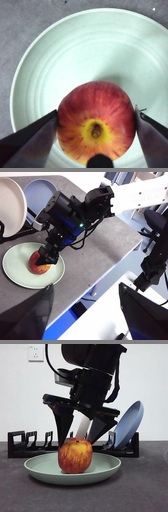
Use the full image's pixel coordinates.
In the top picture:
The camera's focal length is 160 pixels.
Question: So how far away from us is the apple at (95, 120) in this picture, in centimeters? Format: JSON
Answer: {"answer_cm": 11.5}

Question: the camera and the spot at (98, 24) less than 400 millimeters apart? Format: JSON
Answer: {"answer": true}

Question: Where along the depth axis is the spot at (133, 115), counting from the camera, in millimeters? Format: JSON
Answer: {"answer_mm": 121}

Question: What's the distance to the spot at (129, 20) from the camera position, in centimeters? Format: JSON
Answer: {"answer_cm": 16.6}

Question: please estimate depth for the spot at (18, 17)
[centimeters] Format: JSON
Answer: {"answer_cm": 20.9}

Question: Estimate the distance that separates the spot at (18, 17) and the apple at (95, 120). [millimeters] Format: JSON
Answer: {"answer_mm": 173}

